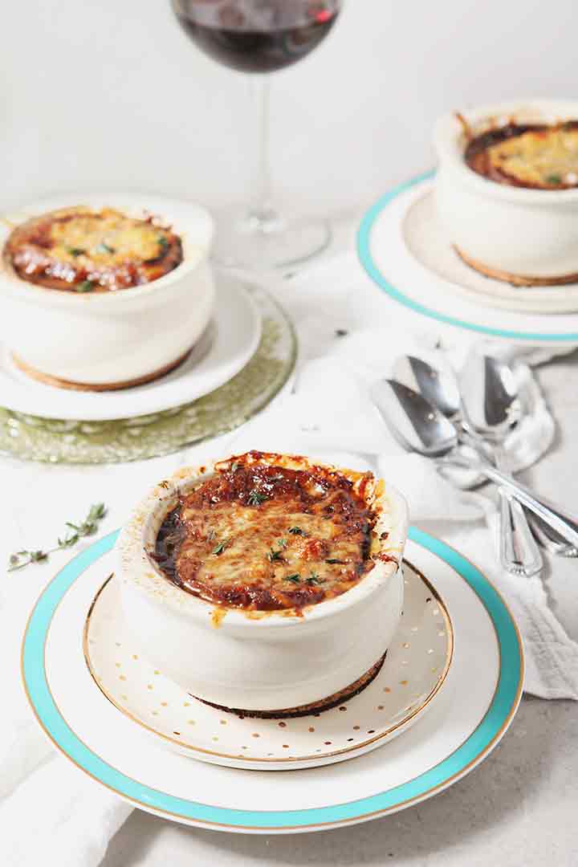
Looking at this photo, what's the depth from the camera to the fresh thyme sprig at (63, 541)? ~92.5 cm
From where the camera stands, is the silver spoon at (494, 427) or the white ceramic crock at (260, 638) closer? the white ceramic crock
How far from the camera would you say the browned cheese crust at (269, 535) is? ~77.7 cm
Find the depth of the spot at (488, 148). ~119.0 cm
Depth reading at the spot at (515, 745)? ~79.6 cm
